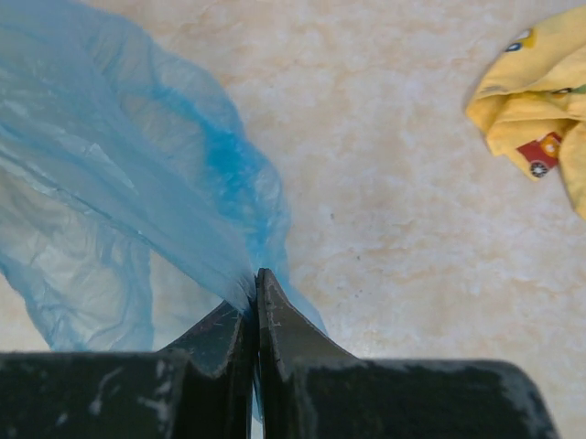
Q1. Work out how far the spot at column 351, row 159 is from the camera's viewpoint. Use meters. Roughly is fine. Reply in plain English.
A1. The estimated depth of the spot at column 351, row 159 from the camera is 0.48 meters.

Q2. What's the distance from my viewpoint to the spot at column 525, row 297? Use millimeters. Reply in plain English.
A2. In camera coordinates, the spot at column 525, row 297 has a depth of 456 millimeters.

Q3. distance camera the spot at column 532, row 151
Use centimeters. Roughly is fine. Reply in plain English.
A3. The spot at column 532, row 151 sits 49 centimeters from the camera.

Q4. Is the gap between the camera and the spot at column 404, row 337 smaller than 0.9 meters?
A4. Yes.

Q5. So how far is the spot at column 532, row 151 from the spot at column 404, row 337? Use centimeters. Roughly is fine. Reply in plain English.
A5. The straight-line distance between the spot at column 532, row 151 and the spot at column 404, row 337 is 27 centimeters.

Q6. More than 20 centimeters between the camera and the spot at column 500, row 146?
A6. Yes.

